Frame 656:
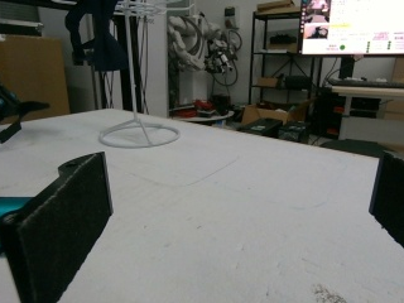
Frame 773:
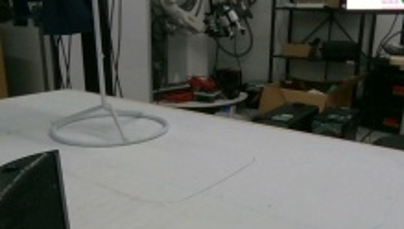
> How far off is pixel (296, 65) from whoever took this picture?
3346mm
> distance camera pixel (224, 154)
403mm
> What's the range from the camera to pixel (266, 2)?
3384mm
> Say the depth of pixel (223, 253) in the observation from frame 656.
199mm
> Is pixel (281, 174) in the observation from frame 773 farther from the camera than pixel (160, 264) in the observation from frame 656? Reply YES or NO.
YES
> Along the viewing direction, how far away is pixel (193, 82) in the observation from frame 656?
3134mm
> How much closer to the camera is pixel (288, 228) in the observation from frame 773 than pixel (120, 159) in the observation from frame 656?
117mm
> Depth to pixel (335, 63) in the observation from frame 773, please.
3122mm
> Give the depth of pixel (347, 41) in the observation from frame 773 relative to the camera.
2969mm
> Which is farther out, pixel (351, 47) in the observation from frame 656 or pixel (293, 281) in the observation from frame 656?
pixel (351, 47) in the observation from frame 656
